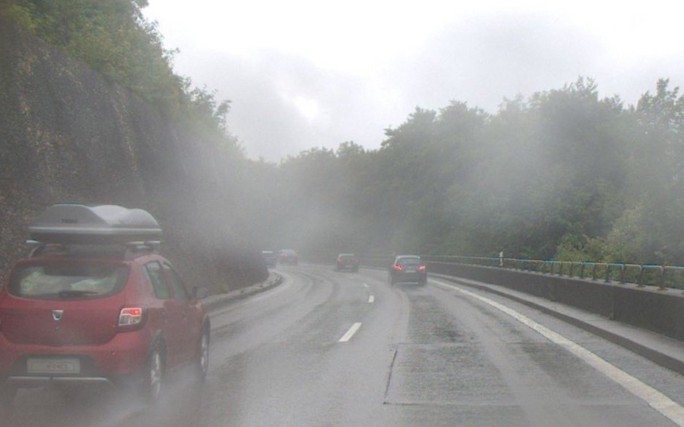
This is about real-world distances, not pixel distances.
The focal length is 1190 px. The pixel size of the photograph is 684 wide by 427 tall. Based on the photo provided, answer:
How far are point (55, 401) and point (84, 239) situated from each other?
4.48ft

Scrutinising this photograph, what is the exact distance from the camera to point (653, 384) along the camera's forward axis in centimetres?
1352

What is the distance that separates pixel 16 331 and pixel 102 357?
2.47 feet

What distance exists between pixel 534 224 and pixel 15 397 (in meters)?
60.8

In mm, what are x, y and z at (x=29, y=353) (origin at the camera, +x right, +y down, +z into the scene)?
(-2697, 1162, 10535)

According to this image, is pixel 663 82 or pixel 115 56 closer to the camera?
pixel 115 56

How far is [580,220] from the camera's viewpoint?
68.9 m

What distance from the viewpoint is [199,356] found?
13419mm

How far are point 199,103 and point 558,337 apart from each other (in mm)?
42675

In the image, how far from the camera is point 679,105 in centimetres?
4303

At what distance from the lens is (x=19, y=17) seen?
2782 centimetres

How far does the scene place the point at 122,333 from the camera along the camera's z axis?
10.8 m

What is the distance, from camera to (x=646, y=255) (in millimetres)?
46268

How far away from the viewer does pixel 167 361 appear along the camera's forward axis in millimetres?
11132

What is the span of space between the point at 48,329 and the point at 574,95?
2567 inches

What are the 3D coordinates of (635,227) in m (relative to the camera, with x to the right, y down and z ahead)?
(13.27, 0.61, 52.75)

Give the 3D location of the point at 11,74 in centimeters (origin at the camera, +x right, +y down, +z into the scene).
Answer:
(-667, -267, 2478)

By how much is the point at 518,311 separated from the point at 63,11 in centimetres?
1497

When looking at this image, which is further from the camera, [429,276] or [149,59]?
[429,276]

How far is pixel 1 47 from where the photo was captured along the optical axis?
81.4 feet

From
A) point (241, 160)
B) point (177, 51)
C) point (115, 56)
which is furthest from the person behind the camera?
point (241, 160)

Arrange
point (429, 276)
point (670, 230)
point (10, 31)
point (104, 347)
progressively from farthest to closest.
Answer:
1. point (429, 276)
2. point (670, 230)
3. point (10, 31)
4. point (104, 347)

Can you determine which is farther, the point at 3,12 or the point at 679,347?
the point at 3,12
